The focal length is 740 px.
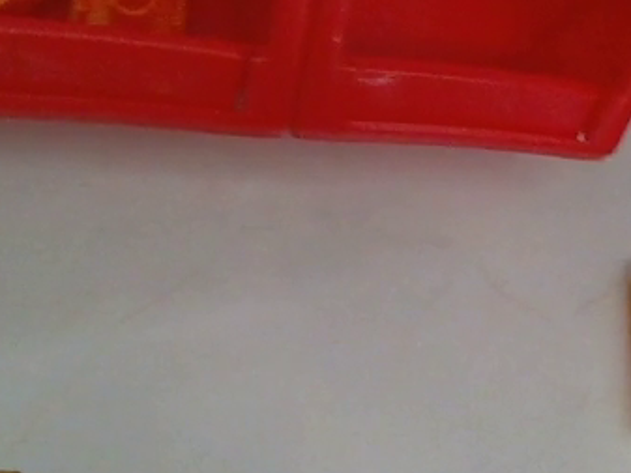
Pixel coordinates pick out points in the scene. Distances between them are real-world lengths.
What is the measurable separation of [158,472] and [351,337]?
0.07 meters

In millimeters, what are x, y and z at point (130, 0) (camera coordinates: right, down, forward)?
(-56, -72, 231)

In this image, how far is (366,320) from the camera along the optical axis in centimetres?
25.4

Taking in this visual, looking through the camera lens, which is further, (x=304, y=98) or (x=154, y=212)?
(x=154, y=212)

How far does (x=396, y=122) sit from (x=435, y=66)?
0.02 metres

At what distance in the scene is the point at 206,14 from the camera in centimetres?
24.8

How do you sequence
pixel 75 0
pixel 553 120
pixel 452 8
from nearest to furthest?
1. pixel 75 0
2. pixel 553 120
3. pixel 452 8

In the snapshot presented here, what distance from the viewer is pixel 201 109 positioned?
0.717ft

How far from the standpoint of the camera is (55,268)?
232 millimetres

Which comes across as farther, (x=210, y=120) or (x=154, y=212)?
(x=154, y=212)

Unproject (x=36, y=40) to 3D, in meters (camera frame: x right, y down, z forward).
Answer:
(-0.072, -0.051, 0.200)

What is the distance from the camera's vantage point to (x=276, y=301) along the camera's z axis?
0.25 metres

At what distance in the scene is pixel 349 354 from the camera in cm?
25.0

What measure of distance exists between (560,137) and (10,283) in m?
0.18

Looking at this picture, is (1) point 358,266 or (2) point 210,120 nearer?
(2) point 210,120

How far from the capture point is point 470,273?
0.27m

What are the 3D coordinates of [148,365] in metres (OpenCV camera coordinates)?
(-0.051, 0.040, 0.233)

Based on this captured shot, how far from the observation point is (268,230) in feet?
0.82

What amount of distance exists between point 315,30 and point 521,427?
15.6 centimetres

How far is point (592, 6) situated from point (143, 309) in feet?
0.61

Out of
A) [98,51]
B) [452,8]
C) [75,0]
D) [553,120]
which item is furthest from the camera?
[452,8]

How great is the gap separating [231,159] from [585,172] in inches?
5.59

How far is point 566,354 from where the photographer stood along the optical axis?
0.27 m
